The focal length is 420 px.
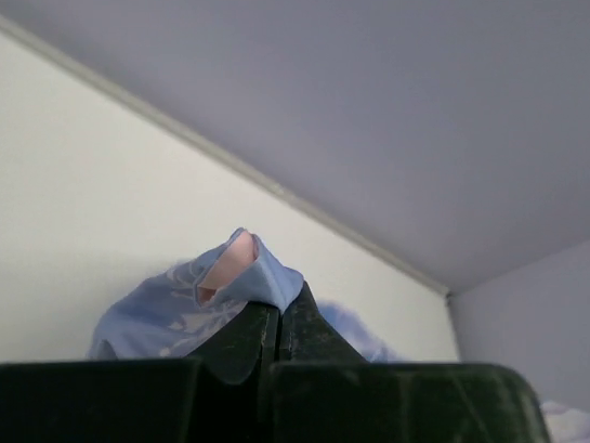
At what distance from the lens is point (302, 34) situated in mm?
530

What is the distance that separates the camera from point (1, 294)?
351 mm

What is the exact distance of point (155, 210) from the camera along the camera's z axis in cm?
50.6

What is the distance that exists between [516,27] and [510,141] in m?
0.187

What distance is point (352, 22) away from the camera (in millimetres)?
520

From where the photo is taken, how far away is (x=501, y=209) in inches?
30.54

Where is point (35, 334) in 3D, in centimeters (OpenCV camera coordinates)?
(-21.8, 9.4, 35.3)

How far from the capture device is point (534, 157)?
0.682m

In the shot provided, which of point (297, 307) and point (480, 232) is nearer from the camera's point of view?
point (297, 307)

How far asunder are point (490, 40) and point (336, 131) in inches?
9.22

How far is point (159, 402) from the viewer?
33 millimetres

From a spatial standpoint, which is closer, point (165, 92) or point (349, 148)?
point (165, 92)

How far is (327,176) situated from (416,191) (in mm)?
162

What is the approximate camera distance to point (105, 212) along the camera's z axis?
45.8 centimetres

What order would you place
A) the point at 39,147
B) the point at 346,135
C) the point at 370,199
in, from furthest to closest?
the point at 370,199, the point at 346,135, the point at 39,147

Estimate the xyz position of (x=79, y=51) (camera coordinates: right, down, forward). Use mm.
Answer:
(-272, -214, 546)

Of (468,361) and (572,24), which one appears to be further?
(468,361)

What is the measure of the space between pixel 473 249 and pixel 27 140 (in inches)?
31.07

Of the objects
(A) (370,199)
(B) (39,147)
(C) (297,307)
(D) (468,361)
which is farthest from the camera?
(D) (468,361)

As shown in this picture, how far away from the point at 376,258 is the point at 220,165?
14.33 inches

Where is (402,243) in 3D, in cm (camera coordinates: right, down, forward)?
(21.7, 4.4, 85.4)

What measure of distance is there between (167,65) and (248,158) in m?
0.184

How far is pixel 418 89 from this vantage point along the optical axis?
1.934ft
